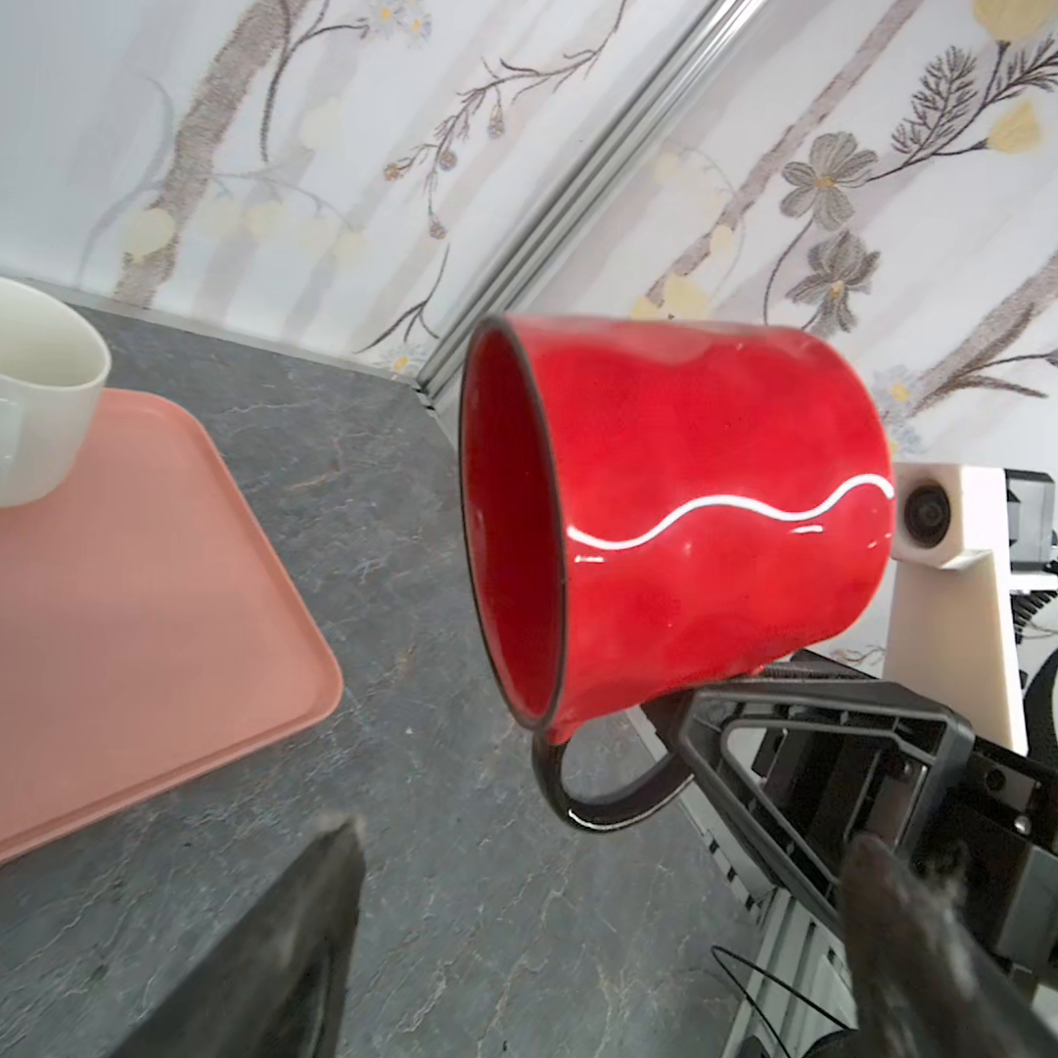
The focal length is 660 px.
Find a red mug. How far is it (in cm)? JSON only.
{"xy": [672, 456], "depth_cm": 12.6}
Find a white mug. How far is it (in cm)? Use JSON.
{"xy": [7, 399], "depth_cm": 31.9}
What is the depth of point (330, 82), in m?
0.570
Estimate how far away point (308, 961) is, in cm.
7.0
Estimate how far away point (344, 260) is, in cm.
70.9
